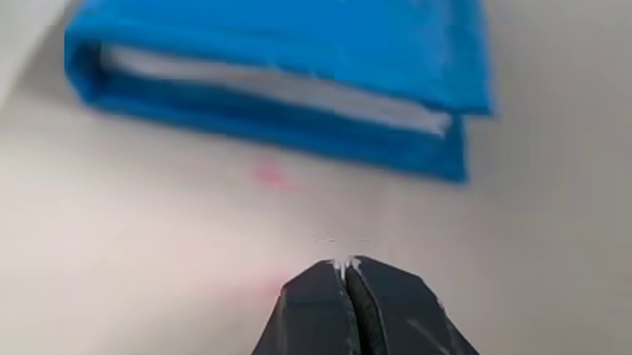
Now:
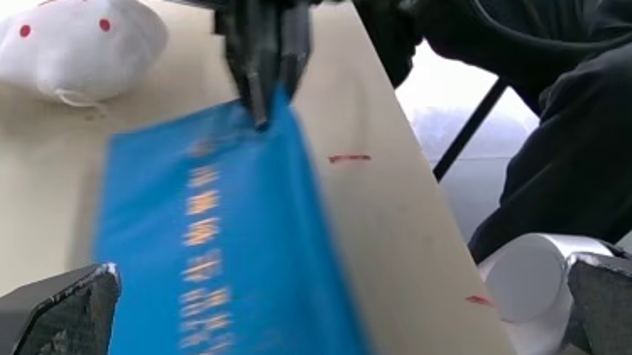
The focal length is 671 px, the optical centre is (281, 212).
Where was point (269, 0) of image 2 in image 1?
out of view
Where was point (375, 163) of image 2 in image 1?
out of view
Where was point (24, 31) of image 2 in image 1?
out of view
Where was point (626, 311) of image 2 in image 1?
on the gripper
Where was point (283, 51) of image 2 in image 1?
out of view
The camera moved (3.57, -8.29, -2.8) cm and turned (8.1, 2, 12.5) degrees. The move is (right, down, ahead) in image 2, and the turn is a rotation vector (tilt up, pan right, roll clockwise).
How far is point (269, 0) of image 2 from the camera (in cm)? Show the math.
In image 1: out of view, so can't triangulate
Estimated depth: about 27.6 cm
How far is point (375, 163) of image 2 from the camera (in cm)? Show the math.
In image 1: out of view, so can't triangulate
Estimated depth: about 30.8 cm
